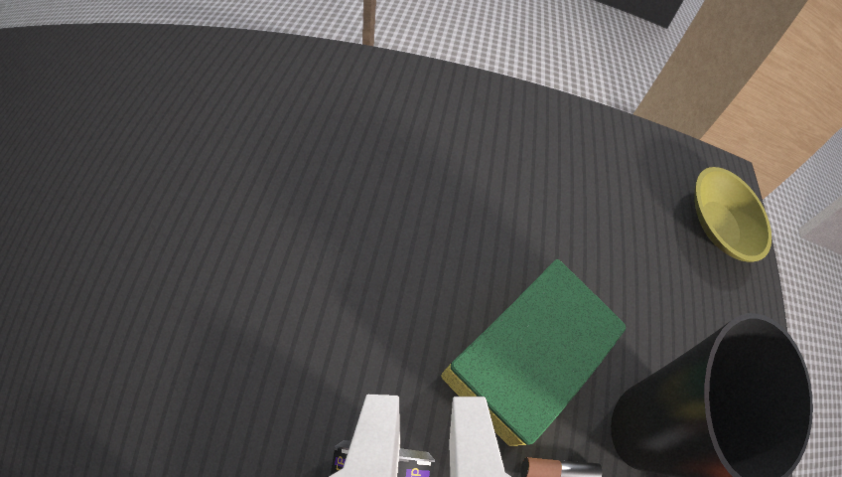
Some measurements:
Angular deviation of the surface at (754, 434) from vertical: 7°
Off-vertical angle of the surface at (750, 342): 7°
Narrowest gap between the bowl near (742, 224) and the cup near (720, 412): 13 cm
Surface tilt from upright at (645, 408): 7°
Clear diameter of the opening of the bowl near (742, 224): 9 cm
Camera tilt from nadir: 29°
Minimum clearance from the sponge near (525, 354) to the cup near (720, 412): 3 cm
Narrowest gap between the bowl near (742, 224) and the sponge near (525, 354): 14 cm
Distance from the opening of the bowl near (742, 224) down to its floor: 2 cm
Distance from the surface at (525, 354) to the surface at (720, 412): 15 cm
